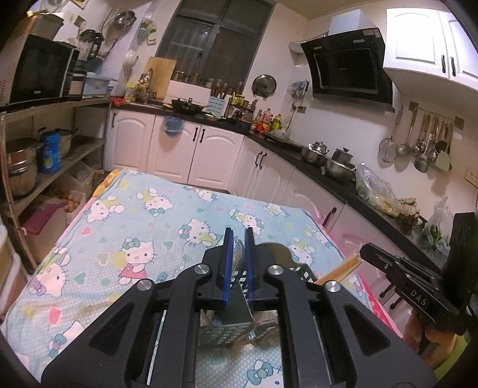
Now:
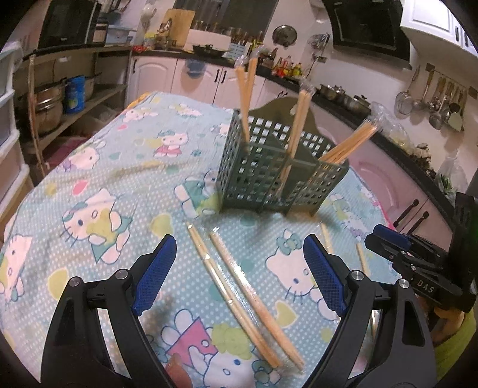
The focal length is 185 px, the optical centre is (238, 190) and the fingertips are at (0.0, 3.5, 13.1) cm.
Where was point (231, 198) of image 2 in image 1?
[199, 345]
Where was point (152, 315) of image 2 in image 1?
out of view
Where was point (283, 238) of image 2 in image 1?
[254, 369]
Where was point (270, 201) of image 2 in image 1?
[241, 339]
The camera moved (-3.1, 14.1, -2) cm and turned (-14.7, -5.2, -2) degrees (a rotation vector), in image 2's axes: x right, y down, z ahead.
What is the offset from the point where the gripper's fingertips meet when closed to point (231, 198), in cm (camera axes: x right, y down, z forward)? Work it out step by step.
In image 1: (199, 345)
Lens distortion: too large to triangulate
Depth ~ 24.4 cm
Right of the camera = (x - centre x) * depth / focal length = (231 - 238) * 24.4 / 185 = -0.9 cm
Down from the camera = (y - centre y) * depth / focal length = (198 - 190) * 24.4 / 185 = 1.1 cm
From the fingertips = (right, down, depth) - fingertips = (-0.9, 1.1, 24.4) - (0.0, 3.5, 13.1) = (-0.9, -2.4, 11.3) cm
Between the fingers? no
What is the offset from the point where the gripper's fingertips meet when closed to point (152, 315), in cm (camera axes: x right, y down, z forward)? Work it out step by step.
In image 1: out of view, so can't triangulate
Depth ~ 12.2 cm
Right of the camera ~ -7.6 cm
Down from the camera ~ 11.1 cm
From the fingertips = (right, down, depth) - fingertips = (-7.6, 11.1, 12.2) - (0.0, 3.5, 13.1) = (-7.6, 7.6, -0.9) cm
Between the fingers? no
